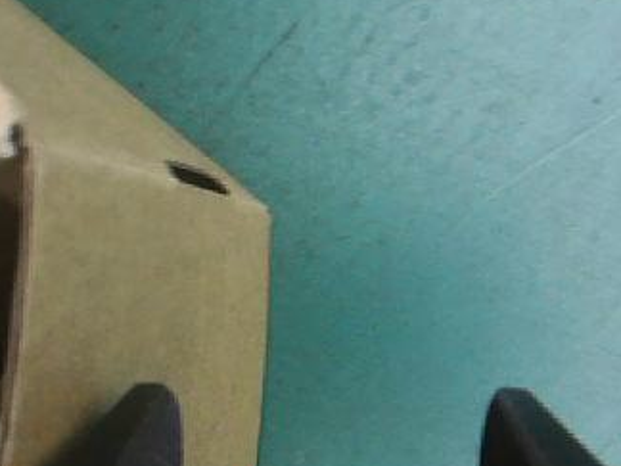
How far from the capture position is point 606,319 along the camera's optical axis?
0.26 metres

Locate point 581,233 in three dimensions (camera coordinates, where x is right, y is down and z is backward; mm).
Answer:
(76, 0, -264)

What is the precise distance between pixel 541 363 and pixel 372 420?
0.05 metres

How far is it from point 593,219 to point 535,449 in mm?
174

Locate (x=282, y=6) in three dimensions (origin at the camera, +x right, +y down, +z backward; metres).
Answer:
(-0.008, -0.065, -0.269)

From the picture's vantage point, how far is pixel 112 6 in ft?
0.90

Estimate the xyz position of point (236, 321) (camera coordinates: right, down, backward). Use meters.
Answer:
(-0.017, 0.020, -0.218)

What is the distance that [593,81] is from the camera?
263mm

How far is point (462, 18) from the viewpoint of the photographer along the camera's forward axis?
0.871ft

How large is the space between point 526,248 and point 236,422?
96 millimetres

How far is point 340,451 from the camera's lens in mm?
270

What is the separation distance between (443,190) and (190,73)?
8.0 cm

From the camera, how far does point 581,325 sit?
0.26m

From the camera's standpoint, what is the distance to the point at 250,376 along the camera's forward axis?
0.24 metres

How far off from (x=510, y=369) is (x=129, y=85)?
0.443 feet

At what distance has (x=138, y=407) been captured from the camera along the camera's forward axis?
0.360 ft

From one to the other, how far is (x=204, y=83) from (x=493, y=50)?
0.08 m

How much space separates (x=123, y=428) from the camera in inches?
4.11
